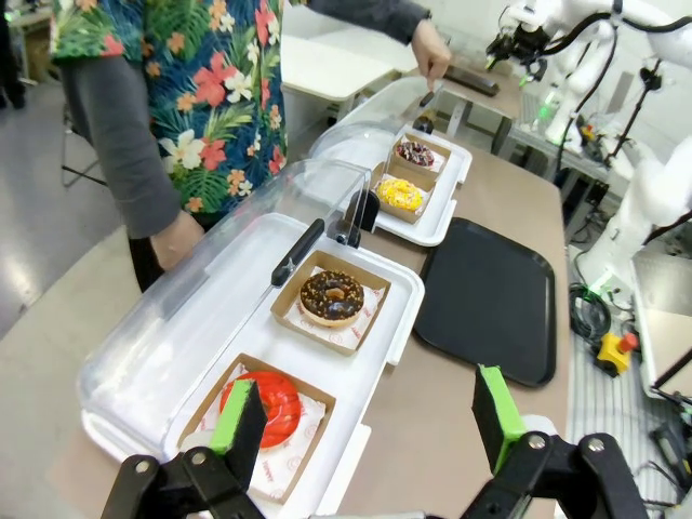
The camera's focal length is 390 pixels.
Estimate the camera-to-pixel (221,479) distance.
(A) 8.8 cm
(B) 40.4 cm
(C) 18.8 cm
A

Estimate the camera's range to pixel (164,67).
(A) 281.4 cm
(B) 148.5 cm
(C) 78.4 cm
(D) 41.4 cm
D

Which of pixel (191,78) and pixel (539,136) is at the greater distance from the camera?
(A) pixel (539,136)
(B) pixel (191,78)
A

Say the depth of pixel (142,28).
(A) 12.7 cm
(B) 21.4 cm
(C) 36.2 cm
C

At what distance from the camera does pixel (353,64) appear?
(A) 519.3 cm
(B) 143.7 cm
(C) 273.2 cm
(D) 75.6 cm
B

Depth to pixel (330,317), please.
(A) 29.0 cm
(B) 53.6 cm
B

